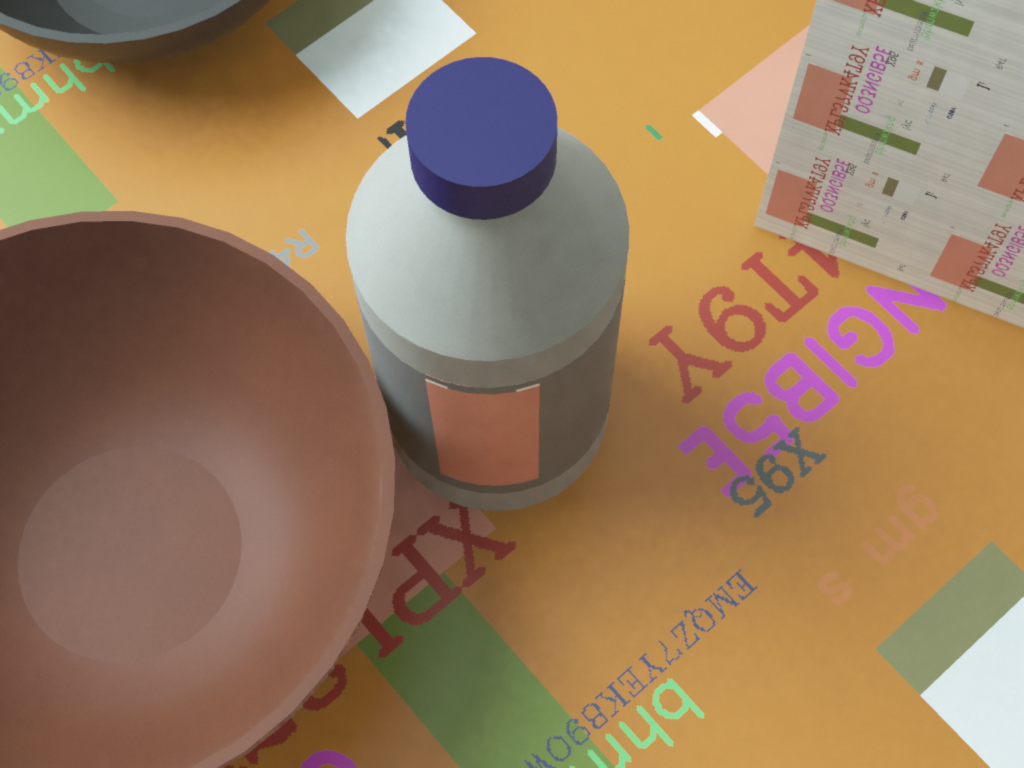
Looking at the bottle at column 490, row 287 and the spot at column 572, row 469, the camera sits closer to the bottle at column 490, row 287.
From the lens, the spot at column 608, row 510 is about 42.0 cm away.
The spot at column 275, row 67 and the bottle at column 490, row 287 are 19.5 cm apart.
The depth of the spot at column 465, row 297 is 31.7 cm.
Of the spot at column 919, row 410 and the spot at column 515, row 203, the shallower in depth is the spot at column 515, row 203.
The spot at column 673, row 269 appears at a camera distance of 44.9 cm.
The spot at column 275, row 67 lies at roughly 47.9 cm from the camera.
